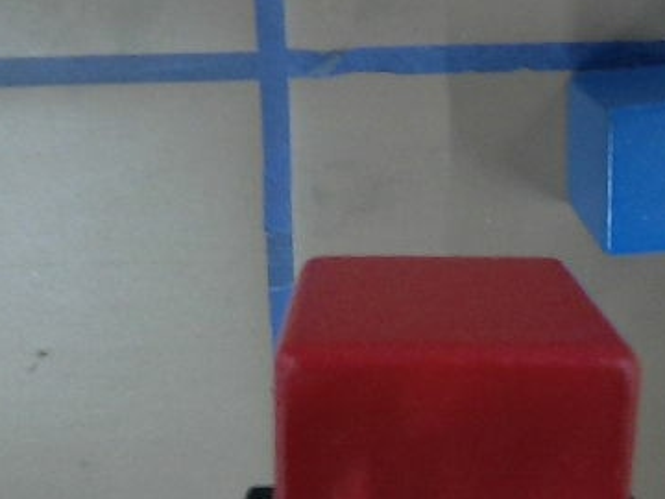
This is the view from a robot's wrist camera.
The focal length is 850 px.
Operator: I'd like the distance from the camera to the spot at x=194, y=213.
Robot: around 0.314 m
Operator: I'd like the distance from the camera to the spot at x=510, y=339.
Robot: around 0.118 m
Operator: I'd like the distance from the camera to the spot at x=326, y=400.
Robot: around 0.116 m
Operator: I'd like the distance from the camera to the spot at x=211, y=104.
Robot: around 0.298 m
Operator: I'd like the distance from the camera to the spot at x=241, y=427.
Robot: around 0.350 m
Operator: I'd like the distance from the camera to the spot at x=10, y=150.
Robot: around 0.306 m
